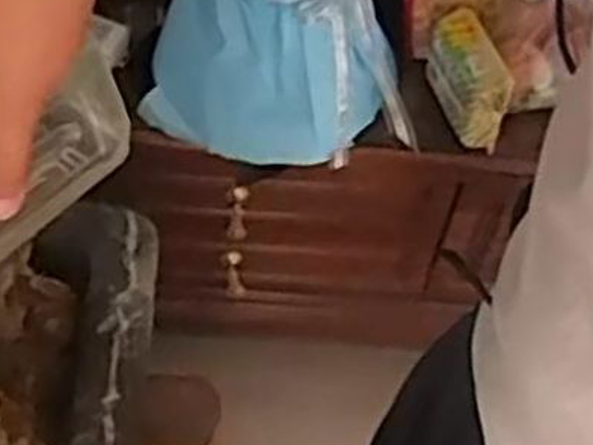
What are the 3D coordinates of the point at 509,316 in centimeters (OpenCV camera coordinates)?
(7.9, 3.5, 39.8)

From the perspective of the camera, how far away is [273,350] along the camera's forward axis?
1430 millimetres

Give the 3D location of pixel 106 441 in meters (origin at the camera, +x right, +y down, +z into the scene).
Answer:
(-0.142, 0.164, 0.779)

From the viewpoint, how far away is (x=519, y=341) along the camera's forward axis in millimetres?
384

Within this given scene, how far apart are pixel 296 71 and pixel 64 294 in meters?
0.359

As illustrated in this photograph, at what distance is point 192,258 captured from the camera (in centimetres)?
135.5

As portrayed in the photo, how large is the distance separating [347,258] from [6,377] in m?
0.613

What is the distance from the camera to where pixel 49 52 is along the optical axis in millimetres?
421

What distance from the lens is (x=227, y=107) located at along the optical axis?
1.083 m

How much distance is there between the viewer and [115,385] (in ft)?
2.650

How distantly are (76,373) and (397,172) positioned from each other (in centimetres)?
50.8

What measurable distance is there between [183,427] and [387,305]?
1.709 ft

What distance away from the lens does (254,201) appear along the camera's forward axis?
1.242 metres

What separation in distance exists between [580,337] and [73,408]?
537mm

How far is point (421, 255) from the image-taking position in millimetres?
1331

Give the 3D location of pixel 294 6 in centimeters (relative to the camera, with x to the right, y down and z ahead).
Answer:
(-0.2, -20.5, 104.2)

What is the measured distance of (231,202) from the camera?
124.9 centimetres
